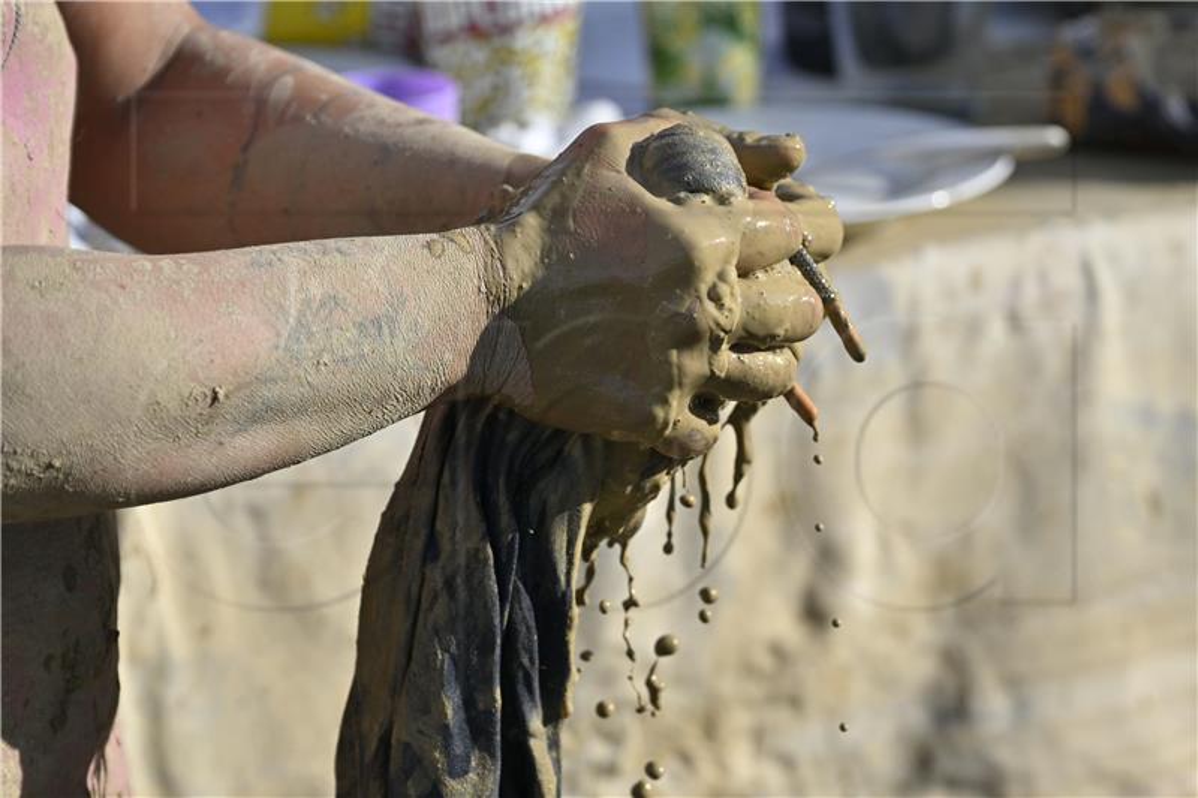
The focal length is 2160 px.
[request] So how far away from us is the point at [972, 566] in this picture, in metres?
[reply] 1.100 metres
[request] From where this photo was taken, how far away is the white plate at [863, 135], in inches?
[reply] 47.2 inches
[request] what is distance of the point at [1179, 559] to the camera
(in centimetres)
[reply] 114.0 centimetres
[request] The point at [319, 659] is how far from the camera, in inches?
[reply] 37.8 inches
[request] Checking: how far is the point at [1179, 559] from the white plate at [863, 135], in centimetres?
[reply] 28.7 centimetres
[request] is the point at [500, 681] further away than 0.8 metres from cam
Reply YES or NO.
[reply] NO
